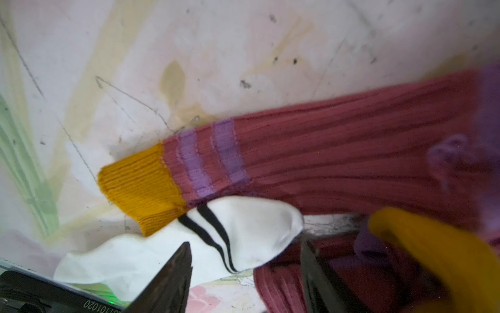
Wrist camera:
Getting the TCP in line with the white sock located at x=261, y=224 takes 0.8 cm right and 1.3 cm up.
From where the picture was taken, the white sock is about 9.5 cm away.
